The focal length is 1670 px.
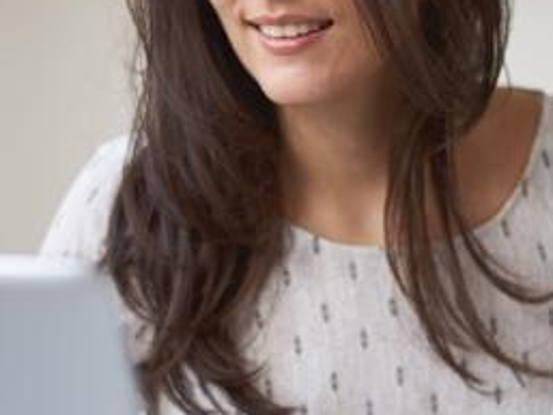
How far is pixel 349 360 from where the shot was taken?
1.55 meters

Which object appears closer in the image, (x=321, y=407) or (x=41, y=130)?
(x=321, y=407)

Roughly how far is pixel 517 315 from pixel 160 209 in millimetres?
348

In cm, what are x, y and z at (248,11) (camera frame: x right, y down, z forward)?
(-2, -17, 145)

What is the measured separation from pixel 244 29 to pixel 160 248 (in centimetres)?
23

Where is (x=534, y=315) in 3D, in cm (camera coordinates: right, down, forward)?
(24, 10, 156)

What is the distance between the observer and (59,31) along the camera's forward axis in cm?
295

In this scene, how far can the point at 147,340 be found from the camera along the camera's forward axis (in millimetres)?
1549

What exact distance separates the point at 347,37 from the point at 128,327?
1.14 ft

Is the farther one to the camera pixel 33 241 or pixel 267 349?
pixel 33 241

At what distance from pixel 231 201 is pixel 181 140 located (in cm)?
7

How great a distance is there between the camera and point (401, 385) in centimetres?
154

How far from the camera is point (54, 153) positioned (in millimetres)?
2978

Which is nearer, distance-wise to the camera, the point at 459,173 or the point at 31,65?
the point at 459,173

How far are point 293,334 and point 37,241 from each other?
60.2 inches

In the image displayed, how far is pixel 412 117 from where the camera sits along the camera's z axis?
158 cm

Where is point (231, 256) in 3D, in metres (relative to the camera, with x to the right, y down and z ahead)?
(-0.04, 0.05, 1.56)

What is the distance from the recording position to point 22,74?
9.71ft

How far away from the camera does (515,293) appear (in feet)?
5.04

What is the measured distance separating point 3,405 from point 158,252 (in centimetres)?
83

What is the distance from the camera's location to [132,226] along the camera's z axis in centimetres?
158
